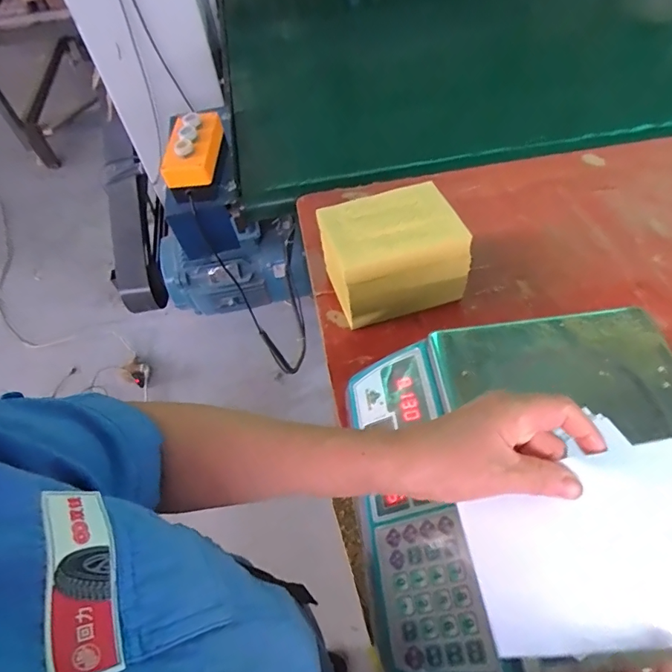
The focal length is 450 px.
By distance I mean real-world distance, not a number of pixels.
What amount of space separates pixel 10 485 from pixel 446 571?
0.32m

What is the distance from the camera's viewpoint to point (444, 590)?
0.37 m

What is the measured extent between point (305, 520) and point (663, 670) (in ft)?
3.62

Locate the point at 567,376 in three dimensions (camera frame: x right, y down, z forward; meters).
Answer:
(0.223, 0.039, 0.435)

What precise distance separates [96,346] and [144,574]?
1.55 metres

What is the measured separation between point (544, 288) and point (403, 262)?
0.755 ft

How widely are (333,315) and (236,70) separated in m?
0.73

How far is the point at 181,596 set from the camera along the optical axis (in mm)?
205

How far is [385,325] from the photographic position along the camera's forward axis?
60.6cm

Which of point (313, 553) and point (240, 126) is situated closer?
point (240, 126)

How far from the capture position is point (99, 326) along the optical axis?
5.330ft

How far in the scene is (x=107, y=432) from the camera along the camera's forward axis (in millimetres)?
315

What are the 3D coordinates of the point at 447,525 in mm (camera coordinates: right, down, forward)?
(97, 164, 391)

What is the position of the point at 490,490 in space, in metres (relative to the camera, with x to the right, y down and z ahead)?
(0.099, 0.099, 0.289)

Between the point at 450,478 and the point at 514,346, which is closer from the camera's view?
the point at 450,478

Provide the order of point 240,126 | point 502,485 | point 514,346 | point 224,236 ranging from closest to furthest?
point 502,485 < point 514,346 < point 224,236 < point 240,126

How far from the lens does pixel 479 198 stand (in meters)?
0.72

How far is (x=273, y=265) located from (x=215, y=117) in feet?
1.93

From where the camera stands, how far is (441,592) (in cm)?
37.1

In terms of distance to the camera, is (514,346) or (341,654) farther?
(341,654)

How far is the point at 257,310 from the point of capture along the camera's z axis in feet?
4.89

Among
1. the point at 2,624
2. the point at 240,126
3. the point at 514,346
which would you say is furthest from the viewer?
the point at 240,126

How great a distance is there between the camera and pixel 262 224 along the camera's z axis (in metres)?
1.23
